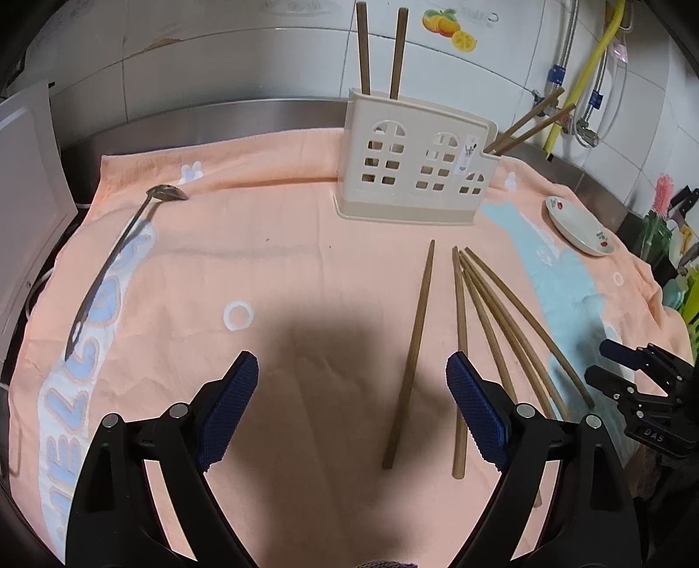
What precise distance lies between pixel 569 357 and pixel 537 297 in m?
0.083

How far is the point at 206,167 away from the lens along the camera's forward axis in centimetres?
30.9

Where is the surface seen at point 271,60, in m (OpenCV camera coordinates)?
(-0.107, -0.294, 0.253)

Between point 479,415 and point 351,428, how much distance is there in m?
0.100

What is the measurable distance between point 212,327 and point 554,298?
0.370 m

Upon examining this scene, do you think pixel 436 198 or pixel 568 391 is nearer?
pixel 568 391

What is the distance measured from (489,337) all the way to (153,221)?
370mm

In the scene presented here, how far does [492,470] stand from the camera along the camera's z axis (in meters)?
0.135

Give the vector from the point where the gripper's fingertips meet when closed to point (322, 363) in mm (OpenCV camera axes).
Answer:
(-20, 22, 50)

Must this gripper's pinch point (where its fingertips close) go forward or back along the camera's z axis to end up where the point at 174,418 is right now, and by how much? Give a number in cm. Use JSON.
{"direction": "back", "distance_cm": 6.9}

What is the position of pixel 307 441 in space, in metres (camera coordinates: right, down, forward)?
(-0.027, 0.097, 0.142)

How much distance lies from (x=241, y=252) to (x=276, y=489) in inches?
7.89

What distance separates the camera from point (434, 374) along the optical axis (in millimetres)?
186

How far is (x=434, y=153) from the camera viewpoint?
0.823ft

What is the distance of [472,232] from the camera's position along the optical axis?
13.01 inches

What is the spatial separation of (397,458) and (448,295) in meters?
0.155

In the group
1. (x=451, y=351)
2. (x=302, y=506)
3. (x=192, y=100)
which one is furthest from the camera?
(x=192, y=100)

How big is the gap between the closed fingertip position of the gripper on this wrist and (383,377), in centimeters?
6.3

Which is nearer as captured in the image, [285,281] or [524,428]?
[524,428]

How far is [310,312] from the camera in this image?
208mm

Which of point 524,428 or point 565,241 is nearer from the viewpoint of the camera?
point 524,428

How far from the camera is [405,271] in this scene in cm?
25.7

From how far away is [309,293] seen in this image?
0.724 feet

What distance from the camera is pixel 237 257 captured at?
0.232 meters

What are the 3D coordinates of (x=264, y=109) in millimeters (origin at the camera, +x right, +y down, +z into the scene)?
(-114, -226, 285)

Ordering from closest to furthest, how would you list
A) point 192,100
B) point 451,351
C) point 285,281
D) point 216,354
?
point 216,354 < point 451,351 < point 285,281 < point 192,100

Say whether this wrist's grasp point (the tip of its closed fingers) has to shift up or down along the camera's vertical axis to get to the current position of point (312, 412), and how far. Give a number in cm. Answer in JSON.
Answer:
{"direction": "down", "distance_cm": 4.8}
